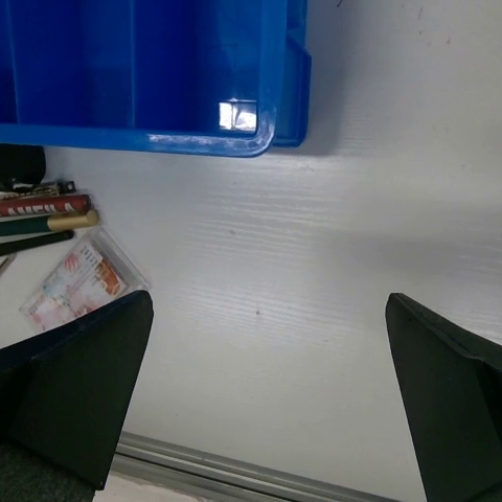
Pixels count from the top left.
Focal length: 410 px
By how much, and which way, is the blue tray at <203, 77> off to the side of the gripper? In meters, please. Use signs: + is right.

-0.049

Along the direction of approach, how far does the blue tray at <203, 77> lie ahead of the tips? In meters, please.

0.181

